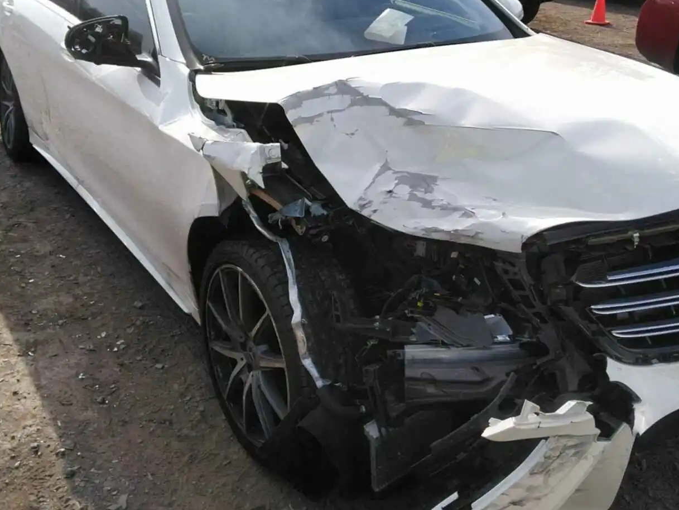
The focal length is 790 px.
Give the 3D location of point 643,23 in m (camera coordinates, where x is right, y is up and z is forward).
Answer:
(2.67, 2.04, 6.96)

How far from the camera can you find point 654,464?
2914mm

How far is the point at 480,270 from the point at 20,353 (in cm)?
221

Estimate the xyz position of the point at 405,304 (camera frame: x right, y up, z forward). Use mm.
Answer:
(197, -147, 2360)

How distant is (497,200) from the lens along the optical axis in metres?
2.13

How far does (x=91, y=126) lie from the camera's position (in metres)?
3.72

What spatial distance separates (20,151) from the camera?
524 centimetres

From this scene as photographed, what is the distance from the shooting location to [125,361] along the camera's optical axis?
346 centimetres

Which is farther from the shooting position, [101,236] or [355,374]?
[101,236]

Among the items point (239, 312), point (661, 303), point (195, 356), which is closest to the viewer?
point (661, 303)

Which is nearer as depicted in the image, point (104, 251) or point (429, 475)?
point (429, 475)

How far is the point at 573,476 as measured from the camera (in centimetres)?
188

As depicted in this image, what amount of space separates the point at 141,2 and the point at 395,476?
222 cm

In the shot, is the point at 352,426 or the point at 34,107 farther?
the point at 34,107

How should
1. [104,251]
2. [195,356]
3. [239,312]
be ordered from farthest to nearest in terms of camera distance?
1. [104,251]
2. [195,356]
3. [239,312]

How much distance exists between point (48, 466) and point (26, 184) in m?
2.78

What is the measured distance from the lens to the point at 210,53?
303 cm

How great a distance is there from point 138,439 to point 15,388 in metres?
0.64

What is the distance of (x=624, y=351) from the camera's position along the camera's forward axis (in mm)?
2096

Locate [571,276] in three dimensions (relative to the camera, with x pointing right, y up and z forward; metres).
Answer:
(0.61, -0.06, 2.09)

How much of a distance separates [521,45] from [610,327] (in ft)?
5.29

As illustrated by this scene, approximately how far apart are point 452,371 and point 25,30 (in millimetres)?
3530

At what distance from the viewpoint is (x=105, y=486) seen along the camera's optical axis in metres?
2.80
